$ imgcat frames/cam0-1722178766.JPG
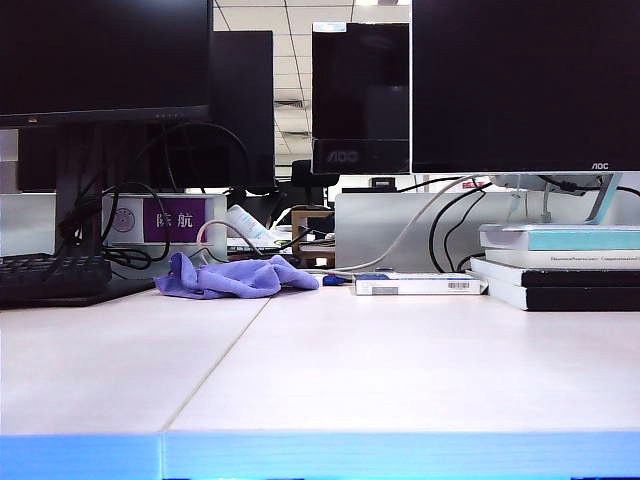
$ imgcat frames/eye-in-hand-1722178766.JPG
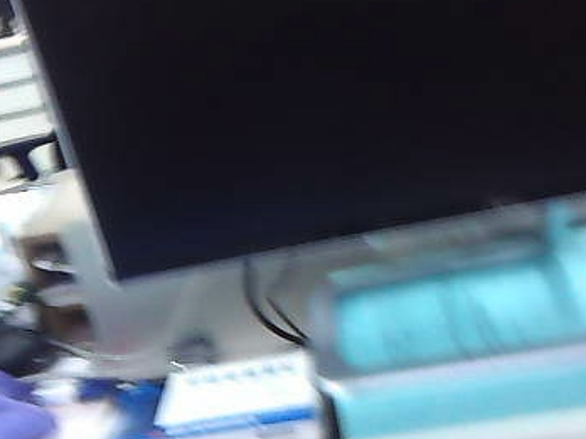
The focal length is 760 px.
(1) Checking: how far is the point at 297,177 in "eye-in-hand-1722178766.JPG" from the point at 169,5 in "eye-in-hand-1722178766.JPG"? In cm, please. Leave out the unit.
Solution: 13.1
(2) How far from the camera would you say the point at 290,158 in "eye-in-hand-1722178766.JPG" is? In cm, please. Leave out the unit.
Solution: 48.1
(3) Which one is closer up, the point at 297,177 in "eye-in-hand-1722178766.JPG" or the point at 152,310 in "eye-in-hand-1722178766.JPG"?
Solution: point at 297,177 in "eye-in-hand-1722178766.JPG"
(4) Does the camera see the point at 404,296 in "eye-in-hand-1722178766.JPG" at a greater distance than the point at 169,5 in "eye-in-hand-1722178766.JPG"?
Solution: Yes.
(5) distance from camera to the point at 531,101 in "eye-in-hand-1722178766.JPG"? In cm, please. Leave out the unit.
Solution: 46.6
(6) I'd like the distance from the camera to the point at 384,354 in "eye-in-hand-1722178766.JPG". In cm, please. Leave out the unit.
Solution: 51.3
